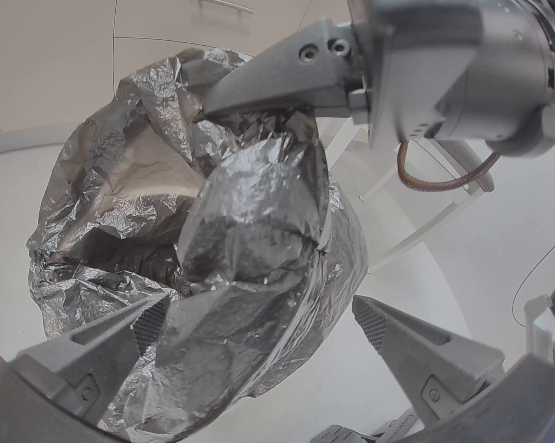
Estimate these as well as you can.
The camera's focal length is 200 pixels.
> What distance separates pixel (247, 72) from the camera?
It's roughly 6.6cm from the lens.
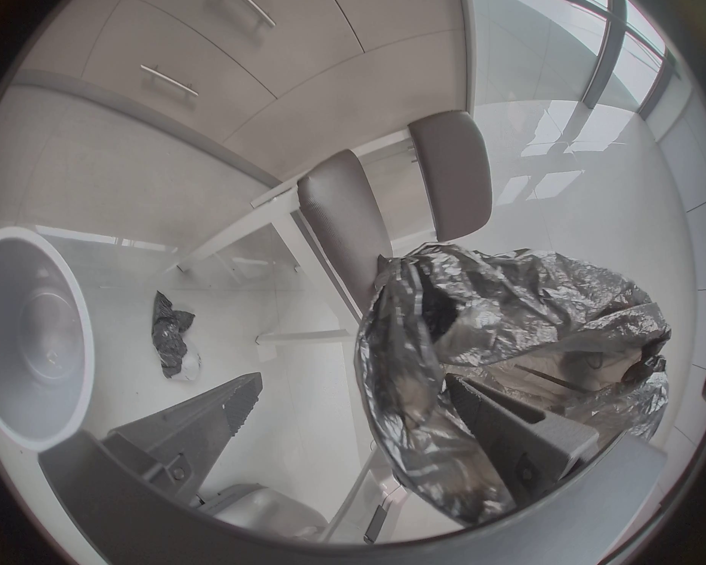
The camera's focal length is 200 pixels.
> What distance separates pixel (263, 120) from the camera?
It's roughly 39.0cm from the lens.
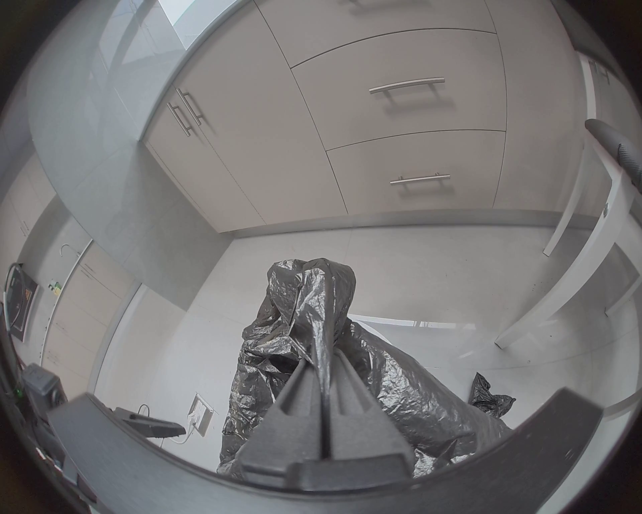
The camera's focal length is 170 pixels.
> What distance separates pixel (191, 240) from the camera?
It's roughly 78.5cm from the lens.
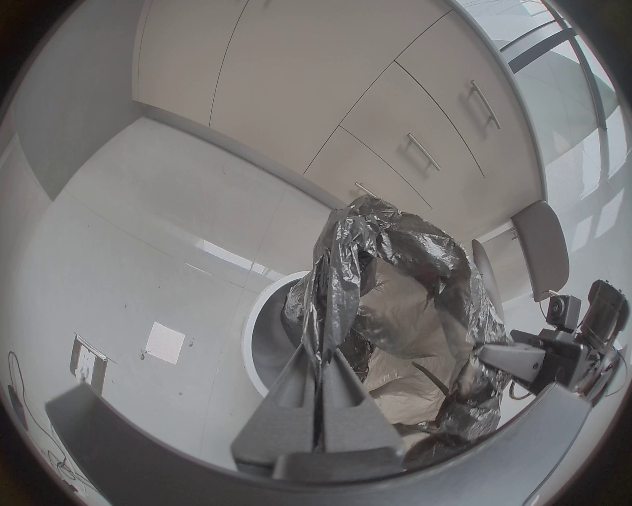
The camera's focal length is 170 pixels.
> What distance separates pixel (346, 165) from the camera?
It's roughly 50.9cm from the lens.
